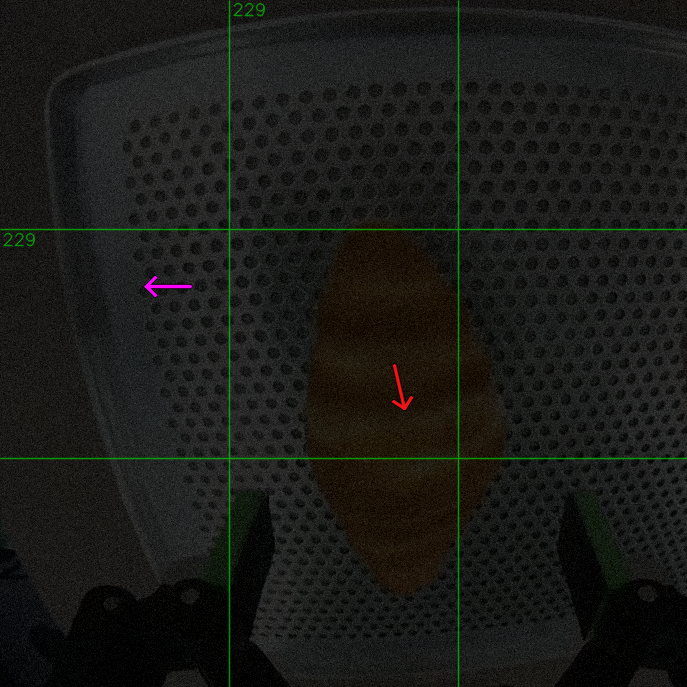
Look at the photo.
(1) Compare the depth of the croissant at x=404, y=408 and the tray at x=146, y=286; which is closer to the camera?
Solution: The croissant.
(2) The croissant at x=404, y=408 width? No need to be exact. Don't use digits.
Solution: Six centimetres.
